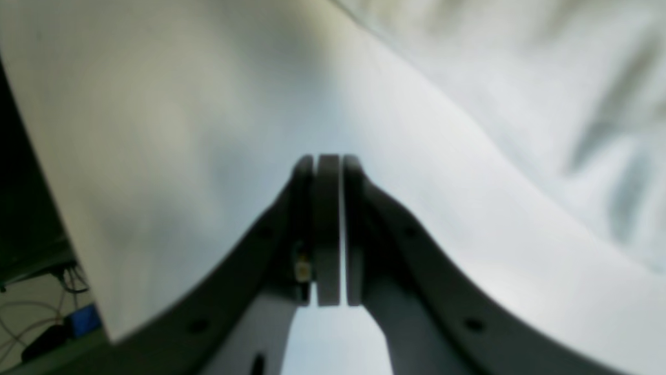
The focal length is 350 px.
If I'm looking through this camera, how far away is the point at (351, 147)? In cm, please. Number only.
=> 14.7
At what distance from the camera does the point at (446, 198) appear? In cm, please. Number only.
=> 14.1
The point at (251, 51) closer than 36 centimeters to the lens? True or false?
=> True
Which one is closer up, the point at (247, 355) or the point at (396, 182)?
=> point at (247, 355)
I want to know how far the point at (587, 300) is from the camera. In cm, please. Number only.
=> 13.4
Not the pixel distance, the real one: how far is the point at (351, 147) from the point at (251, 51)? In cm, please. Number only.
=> 6.0
